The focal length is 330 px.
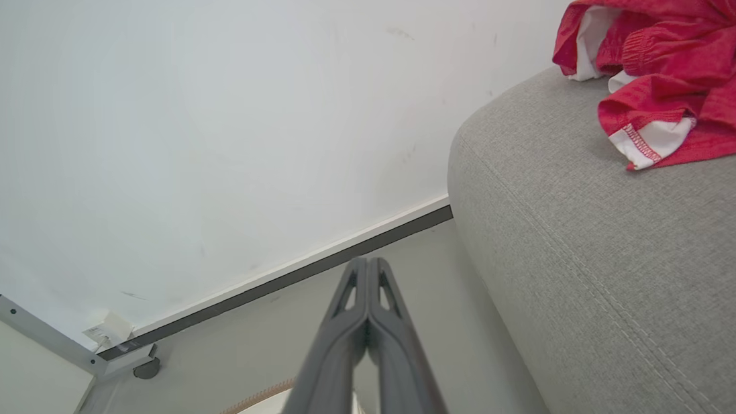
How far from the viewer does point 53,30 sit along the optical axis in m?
0.56

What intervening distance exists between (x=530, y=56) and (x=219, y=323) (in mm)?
986

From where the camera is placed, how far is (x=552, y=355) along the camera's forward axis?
0.23 metres

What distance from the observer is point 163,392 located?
2.550 feet

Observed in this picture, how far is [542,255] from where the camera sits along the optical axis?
252mm

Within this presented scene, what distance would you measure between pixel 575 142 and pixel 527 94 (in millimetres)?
129

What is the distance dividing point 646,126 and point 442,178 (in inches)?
21.35

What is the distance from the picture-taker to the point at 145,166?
2.294ft

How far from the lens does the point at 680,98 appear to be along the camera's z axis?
22.2 centimetres

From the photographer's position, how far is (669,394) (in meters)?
0.15

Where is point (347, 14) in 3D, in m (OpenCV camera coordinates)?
(-0.036, -0.324, 0.591)

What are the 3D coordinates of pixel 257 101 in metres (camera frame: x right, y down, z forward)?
(-0.210, -0.199, 0.651)

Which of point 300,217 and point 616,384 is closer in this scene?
point 616,384

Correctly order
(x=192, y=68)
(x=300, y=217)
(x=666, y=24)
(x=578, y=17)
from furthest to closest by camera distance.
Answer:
(x=300, y=217) > (x=192, y=68) > (x=578, y=17) > (x=666, y=24)

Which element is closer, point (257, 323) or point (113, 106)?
point (113, 106)

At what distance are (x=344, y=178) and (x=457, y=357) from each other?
436 millimetres

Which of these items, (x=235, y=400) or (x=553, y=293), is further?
(x=235, y=400)

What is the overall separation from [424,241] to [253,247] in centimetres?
42.8

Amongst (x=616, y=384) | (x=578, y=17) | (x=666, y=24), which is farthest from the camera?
(x=578, y=17)

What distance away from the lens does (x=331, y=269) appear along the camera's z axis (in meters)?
0.87

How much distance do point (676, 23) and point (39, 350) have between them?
1.22 meters

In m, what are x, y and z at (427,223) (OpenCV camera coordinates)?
(0.147, 0.042, 0.817)

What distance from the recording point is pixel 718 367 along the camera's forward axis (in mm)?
136
